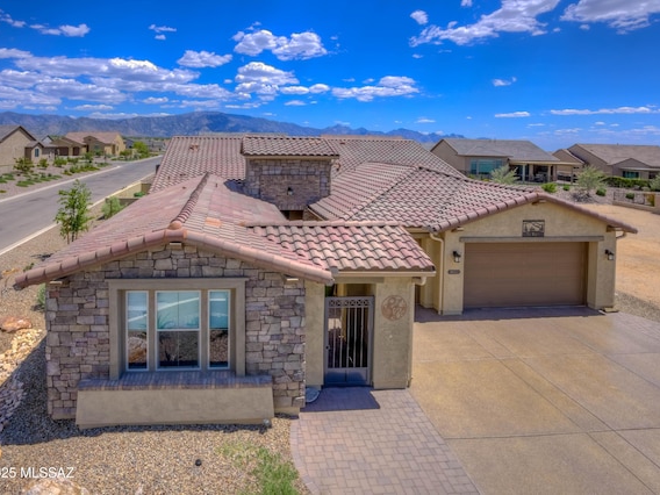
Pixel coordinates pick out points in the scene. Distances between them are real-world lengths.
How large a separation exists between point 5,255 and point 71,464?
19.1 metres

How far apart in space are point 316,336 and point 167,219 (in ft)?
12.6

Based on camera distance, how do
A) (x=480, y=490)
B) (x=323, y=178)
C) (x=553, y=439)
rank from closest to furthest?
(x=480, y=490), (x=553, y=439), (x=323, y=178)

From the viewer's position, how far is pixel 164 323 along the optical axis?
9.91 m

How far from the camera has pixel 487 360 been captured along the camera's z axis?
13.1 m

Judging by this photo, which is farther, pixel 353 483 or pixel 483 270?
pixel 483 270

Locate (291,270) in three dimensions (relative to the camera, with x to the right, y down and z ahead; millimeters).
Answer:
(-672, 392, 9478)

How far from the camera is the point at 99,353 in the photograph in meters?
9.56

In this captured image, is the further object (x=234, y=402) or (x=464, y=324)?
(x=464, y=324)

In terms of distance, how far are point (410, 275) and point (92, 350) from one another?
235 inches

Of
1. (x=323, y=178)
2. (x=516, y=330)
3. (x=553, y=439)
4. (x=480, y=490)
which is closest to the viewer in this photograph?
(x=480, y=490)

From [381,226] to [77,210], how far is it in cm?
1612

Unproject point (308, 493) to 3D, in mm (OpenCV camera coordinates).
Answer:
(-300, 3448, 7665)

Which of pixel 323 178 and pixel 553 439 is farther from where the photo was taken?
pixel 323 178

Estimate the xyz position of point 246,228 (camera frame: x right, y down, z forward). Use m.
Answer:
(-1.80, -0.42, 11.88)

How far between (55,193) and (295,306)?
45884mm

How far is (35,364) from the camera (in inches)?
490

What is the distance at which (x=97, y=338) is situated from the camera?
31.3ft

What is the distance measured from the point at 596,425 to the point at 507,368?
291 centimetres

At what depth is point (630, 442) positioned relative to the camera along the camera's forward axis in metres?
9.21

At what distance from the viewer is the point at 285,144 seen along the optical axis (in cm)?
2206

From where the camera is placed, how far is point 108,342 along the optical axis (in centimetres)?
955

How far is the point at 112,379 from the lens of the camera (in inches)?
376
